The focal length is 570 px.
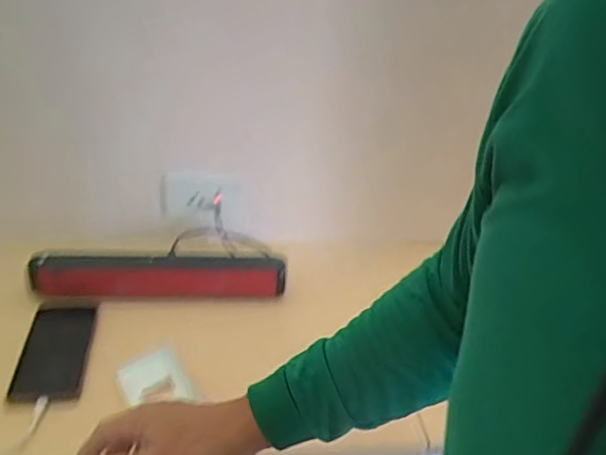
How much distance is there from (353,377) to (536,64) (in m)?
0.298

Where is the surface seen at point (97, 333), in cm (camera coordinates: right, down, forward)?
(-25.2, 13.0, 71.3)

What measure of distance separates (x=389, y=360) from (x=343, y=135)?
34.1cm

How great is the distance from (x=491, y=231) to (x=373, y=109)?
486mm

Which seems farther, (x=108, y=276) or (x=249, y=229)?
(x=249, y=229)

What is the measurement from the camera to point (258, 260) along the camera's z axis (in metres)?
0.797

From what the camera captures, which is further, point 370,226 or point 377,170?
point 370,226

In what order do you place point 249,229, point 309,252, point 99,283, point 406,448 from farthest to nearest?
point 249,229
point 309,252
point 99,283
point 406,448

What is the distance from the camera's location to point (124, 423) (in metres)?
0.484

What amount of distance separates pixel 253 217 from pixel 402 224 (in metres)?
0.249

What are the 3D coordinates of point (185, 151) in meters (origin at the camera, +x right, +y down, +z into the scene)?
(-0.163, -0.106, 0.802)

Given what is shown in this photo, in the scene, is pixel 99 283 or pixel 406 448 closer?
pixel 406 448

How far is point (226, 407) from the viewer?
0.479 metres

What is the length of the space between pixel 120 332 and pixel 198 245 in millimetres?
188

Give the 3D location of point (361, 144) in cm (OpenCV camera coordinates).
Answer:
(7.7, -10.8, 74.2)

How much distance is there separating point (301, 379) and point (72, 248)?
44.9cm

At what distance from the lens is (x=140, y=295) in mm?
776

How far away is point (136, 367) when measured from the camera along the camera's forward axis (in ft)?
2.185

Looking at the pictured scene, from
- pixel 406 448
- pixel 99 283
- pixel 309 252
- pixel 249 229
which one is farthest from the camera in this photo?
pixel 249 229

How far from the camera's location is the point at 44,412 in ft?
2.052

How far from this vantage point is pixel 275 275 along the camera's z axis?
0.807m

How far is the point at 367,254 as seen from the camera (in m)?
0.905

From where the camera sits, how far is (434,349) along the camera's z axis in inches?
17.70
